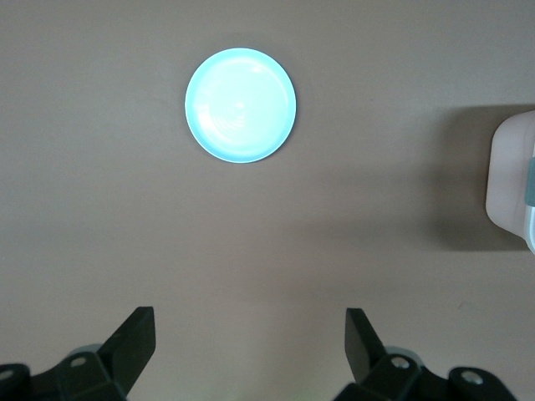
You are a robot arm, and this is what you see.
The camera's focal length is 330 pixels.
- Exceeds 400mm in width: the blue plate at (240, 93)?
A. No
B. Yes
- A
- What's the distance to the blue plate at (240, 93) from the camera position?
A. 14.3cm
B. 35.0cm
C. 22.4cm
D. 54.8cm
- D
